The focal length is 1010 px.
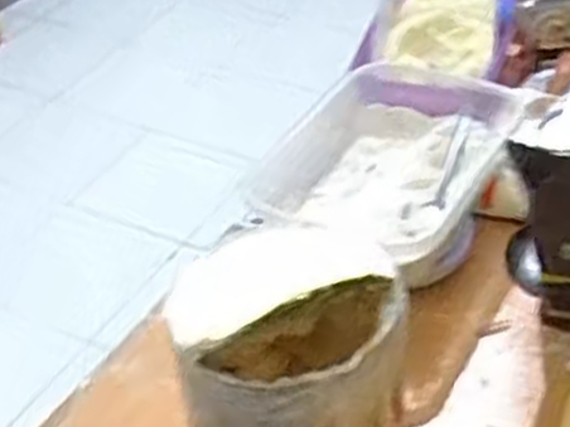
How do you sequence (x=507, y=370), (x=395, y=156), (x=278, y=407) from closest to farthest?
(x=278, y=407) < (x=507, y=370) < (x=395, y=156)

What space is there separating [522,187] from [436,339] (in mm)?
158

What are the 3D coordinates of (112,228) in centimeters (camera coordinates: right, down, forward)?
(-34.7, 3.0, 207.0)

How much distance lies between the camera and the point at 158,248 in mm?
2018

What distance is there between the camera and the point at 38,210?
2.151 metres

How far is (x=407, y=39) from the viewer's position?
1046 millimetres

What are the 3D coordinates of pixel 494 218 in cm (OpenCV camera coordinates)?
(18.9, 0.5, 90.2)

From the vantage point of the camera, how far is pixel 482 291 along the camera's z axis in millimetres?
825

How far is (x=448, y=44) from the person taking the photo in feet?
3.397

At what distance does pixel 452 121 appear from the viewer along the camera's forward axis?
887mm

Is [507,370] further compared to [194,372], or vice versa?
[507,370]

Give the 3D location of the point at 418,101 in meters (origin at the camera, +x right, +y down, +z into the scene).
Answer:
(0.123, -0.104, 0.922)

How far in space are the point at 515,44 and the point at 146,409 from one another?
550 mm

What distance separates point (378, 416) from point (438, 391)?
0.425ft

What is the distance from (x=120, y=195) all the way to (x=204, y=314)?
58.18 inches

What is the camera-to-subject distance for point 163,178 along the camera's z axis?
2119 millimetres

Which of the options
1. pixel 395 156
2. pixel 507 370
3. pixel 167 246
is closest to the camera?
pixel 507 370

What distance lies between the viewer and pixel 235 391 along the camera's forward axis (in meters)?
0.612

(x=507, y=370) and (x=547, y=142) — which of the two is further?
(x=547, y=142)

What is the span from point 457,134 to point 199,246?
1114 millimetres

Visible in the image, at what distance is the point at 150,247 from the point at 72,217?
0.202 m

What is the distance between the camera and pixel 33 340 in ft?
5.506

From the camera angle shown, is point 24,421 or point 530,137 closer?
point 530,137
